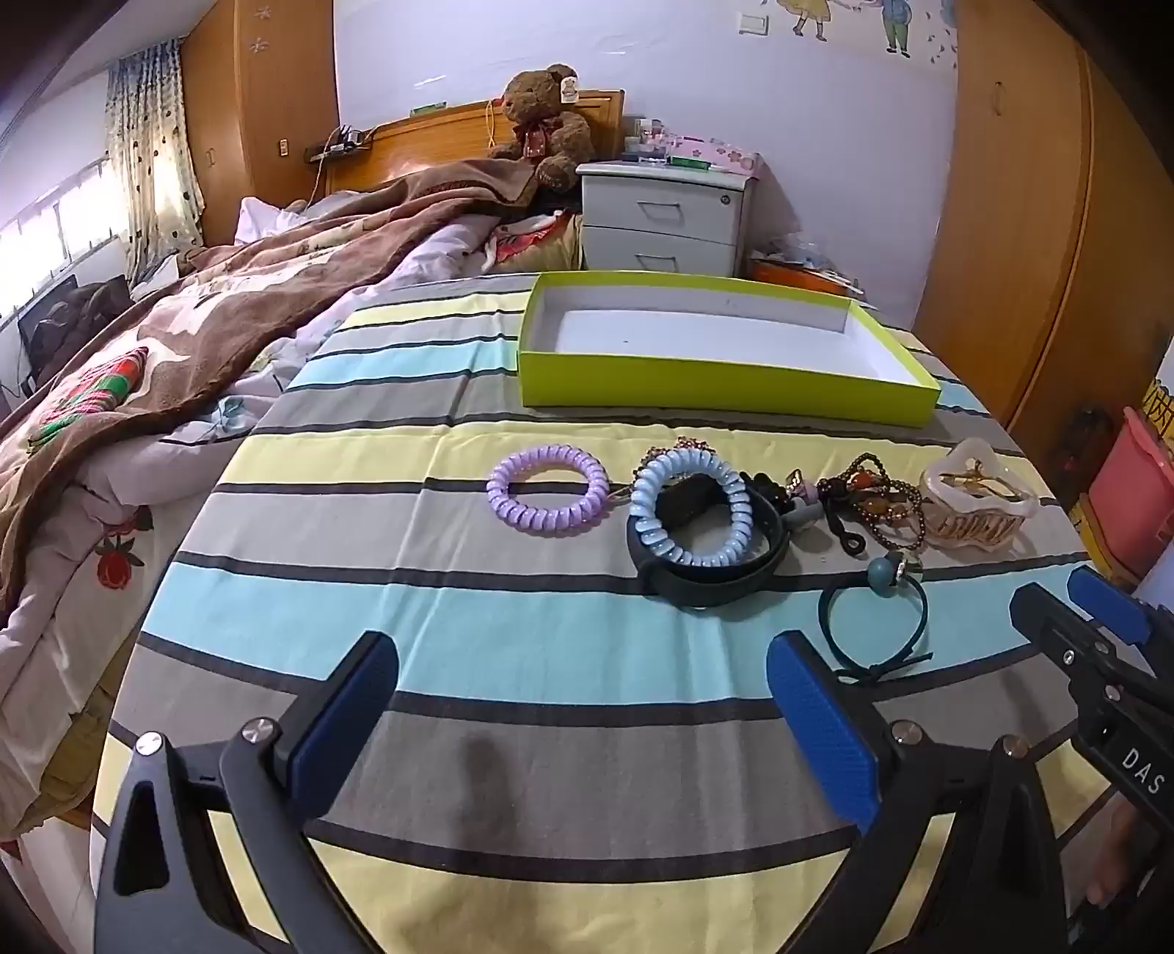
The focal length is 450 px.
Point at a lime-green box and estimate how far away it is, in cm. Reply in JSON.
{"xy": [605, 339], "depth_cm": 30.5}
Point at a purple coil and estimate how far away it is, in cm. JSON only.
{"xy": [552, 455], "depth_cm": 21.5}
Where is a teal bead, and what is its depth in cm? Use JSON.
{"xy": [882, 574], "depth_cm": 15.8}
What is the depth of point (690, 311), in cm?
34.5
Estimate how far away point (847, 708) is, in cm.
7.2
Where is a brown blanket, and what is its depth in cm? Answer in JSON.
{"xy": [250, 296], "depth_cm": 57.1}
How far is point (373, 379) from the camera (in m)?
0.280
